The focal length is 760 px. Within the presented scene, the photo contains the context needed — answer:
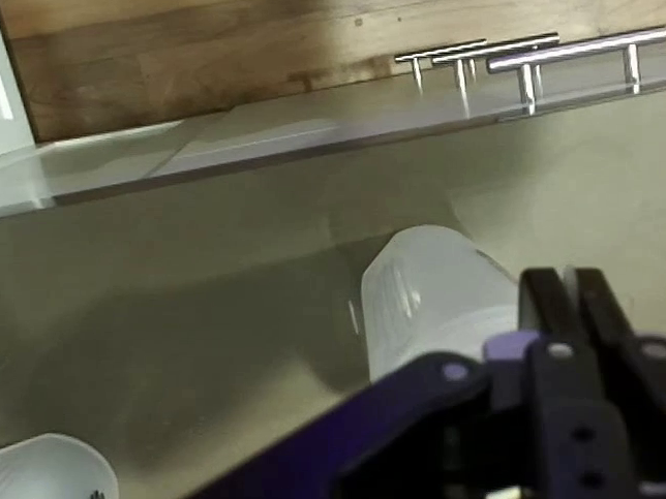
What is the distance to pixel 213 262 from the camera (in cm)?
39.5

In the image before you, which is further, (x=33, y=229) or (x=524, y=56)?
(x=524, y=56)

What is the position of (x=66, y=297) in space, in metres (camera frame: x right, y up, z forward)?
(-0.130, -0.024, 0.396)

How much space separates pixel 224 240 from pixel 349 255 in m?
0.063

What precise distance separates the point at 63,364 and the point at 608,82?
37.0 cm

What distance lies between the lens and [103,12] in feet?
4.058

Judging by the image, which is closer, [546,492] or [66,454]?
[546,492]

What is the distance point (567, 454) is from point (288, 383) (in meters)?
0.330

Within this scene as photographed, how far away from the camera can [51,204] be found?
15.39 inches

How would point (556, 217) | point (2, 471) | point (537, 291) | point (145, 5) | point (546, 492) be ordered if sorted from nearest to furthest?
point (546, 492), point (537, 291), point (2, 471), point (556, 217), point (145, 5)

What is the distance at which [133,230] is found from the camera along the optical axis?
389 mm

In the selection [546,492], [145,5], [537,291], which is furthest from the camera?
[145,5]

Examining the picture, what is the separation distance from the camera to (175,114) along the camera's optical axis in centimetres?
128.5

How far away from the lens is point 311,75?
1.280 metres

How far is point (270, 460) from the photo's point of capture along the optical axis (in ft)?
0.335

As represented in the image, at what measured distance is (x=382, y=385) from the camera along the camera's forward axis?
0.389ft

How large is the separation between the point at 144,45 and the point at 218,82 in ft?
0.407

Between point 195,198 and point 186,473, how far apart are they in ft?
0.495

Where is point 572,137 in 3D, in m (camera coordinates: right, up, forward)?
(0.127, 0.060, 0.391)

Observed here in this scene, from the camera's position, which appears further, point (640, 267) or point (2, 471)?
point (640, 267)

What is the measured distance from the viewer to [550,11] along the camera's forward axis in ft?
4.188

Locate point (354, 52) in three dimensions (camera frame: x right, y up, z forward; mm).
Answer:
(37, 331, 1274)

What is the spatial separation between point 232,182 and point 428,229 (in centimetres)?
10.1
